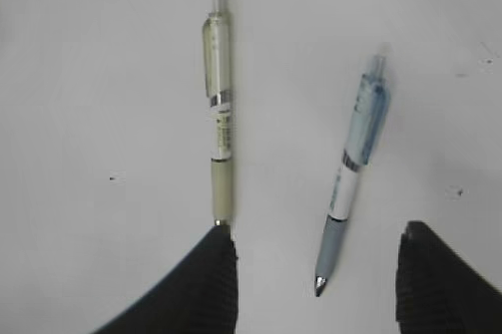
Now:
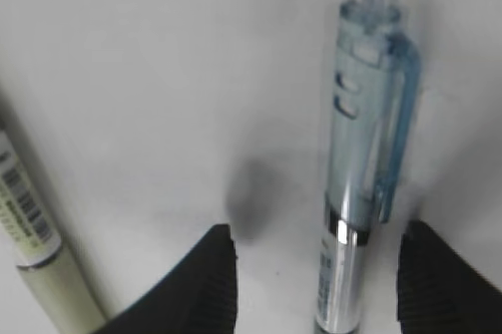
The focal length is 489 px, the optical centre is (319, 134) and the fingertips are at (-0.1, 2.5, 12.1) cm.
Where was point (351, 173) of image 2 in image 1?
[355, 135]
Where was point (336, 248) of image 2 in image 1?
[344, 167]
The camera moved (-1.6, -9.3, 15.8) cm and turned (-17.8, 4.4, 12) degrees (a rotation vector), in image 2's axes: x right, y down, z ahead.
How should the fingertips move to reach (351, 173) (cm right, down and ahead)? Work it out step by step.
Same point in image 1: (355, 135)
Lens distortion: small
With the camera's turn undone = (355, 135) rotated by (17.8, -4.4, -12) degrees = (301, -25)
Disparity in y = -25 − 173 = -198 px
Pixels from centre = -25 − 134 = -159 px
Depth = (focal length × move down − pixels from centre × move ahead) ÷ disparity = (489 × (-9.3) − (-159) × 15.8) ÷ (-198) = (-4547.7 − (-2512.2)) ÷ (-198) = -2035.5 ÷ (-198) = 10.3 cm
Right of the camera = (x − centre x) × depth ÷ focal length = (351 − 319) × 10.3 ÷ 489 = 0.7 cm
Down from the camera = (y − centre y) × depth ÷ focal length = (173 − 134) × 10.3 ÷ 489 = 0.8 cm
Offset = (right, down, depth) − fingertips = (0.7, 0.8, 10.3) − (-0.1, 2.5, 12.1) = (0.8, -1.7, -1.8) cm
Between the fingers? no
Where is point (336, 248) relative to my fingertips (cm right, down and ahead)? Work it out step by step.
Same point in image 1: (344, 167)
Lens distortion: small
With the camera's turn undone = (344, 167) rotated by (17.8, -4.4, -12) degrees = (297, 12)
Disparity in y = 12 − 248 = -236 px
Pixels from centre = 12 − 134 = -122 px
Depth = (focal length × move down − pixels from centre × move ahead) ÷ disparity = (489 × (-9.3) − (-122) × 15.8) ÷ (-236) = (-4547.7 − (-1927.6)) ÷ (-236) = -2620.1 ÷ (-236) = 11.1 cm
Right of the camera = (x − centre x) × depth ÷ focal length = (336 − 319) × 11.1 ÷ 489 = 0.4 cm
Down from the camera = (y − centre y) × depth ÷ focal length = (248 − 134) × 11.1 ÷ 489 = 2.6 cm
Offset = (right, down, depth) − fingertips = (0.4, 2.6, 11.1) − (-0.1, 2.5, 12.1) = (0.5, 0.1, -1.0) cm
Between the fingers? yes
